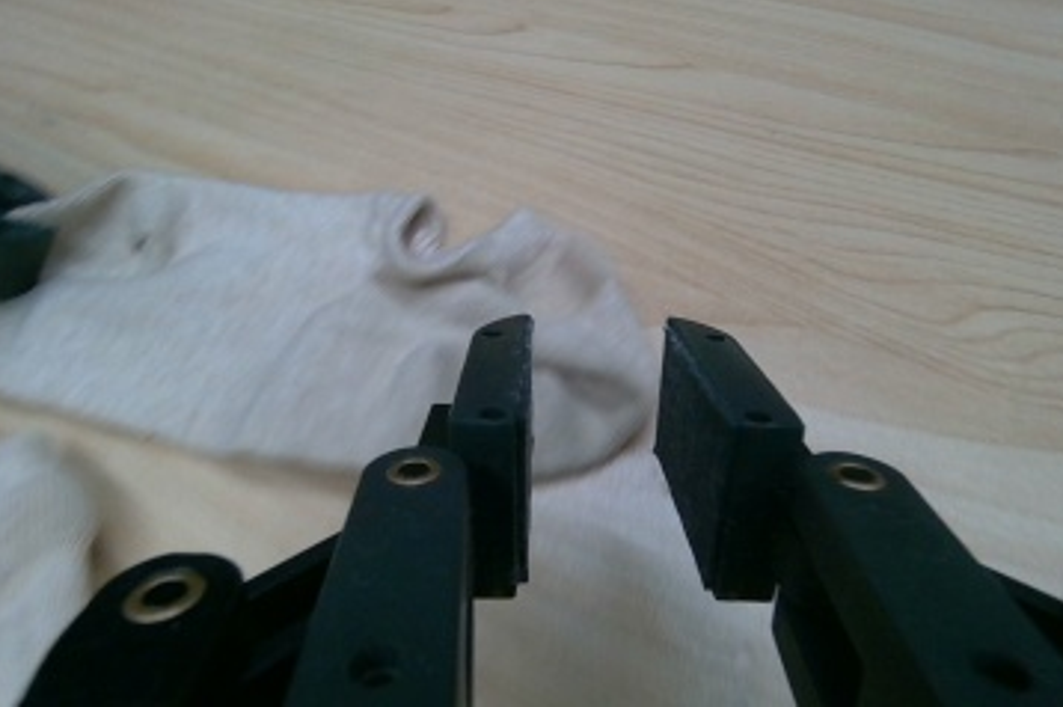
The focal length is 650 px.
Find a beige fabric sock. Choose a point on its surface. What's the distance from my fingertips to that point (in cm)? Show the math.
Where the fingertips would meet: pixel (596, 387), depth ≈ 11.2 cm
Beige fabric sock: pixel (247, 319), depth ≈ 16.5 cm
Forward = object depth - fingertip depth = 16.5 - 11.2 = 5.3 cm
Right of the fingertips ≈ -8.5 cm
Down from the fingertips ≈ -1.4 cm
Straight-line distance = sqrt(forward^2 + right^2 + down^2) = sqrt(5.3^2 + (-8.5)^2 + (-1.4)^2) = 10.1 cm
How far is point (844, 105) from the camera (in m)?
0.211
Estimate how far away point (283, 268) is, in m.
0.175
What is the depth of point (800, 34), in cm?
23.5
